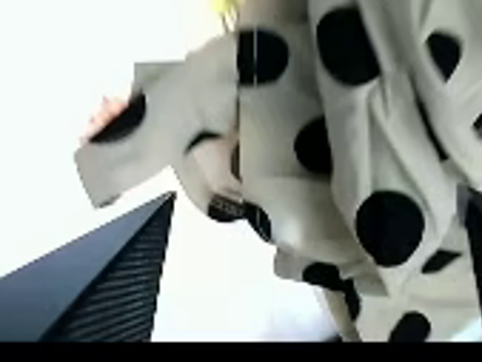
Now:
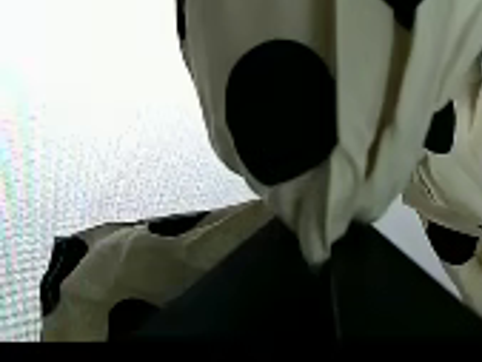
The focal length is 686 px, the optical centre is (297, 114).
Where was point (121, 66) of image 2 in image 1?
out of view
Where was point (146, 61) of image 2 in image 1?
out of view
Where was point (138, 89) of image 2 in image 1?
out of view
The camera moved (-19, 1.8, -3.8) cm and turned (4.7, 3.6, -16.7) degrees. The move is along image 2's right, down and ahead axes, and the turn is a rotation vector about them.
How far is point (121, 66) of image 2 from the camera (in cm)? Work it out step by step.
Match in image 1: out of view, so can't triangulate
Depth by eye ≈ 27.7 cm
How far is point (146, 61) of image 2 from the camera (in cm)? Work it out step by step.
Match in image 1: out of view, so can't triangulate
Depth by eye ≈ 27.9 cm
